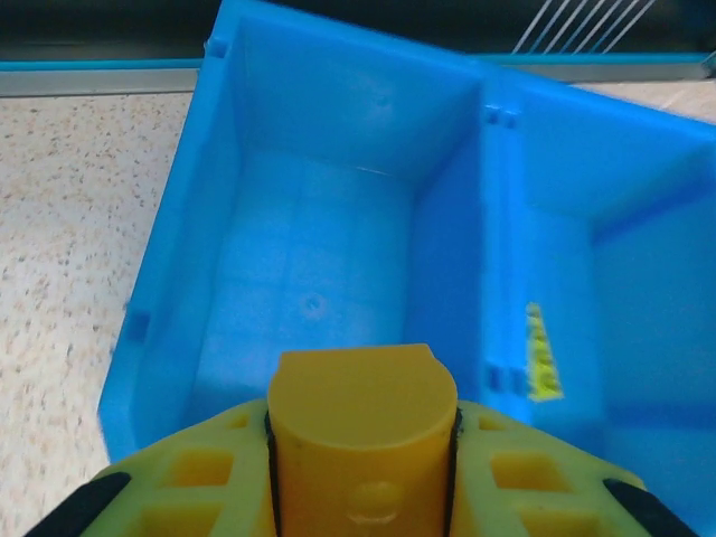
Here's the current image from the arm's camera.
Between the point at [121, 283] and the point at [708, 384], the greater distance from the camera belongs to the point at [121, 283].
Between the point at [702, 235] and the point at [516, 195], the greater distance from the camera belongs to the point at [702, 235].
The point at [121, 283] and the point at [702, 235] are 34.5cm apart.
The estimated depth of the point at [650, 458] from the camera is 24.8cm.
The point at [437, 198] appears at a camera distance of 27.3cm.
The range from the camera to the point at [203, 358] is 26.1cm.
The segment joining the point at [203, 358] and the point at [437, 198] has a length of 17.4cm.
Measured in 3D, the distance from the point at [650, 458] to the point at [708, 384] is 5.6cm.
